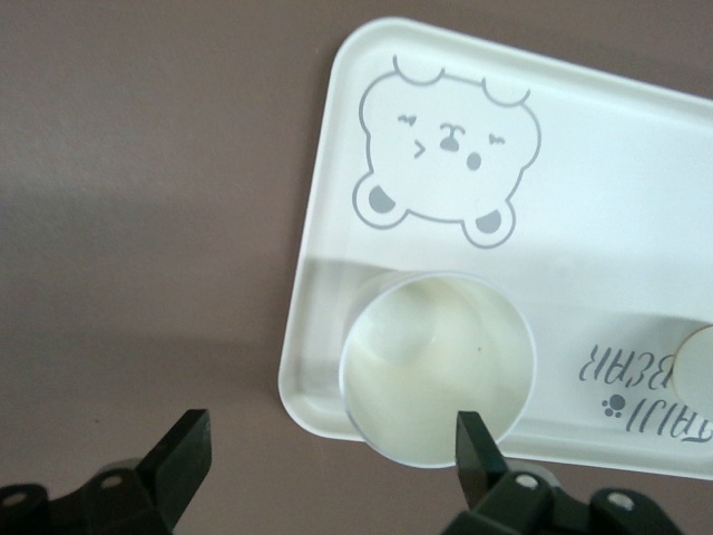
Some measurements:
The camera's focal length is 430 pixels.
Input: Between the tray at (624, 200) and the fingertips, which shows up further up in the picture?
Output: the tray at (624, 200)
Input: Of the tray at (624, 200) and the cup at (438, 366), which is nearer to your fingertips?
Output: the cup
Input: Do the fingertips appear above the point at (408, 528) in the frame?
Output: yes
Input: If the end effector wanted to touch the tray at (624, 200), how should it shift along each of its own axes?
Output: right 16.5 cm, up 9.7 cm, forward 9.6 cm
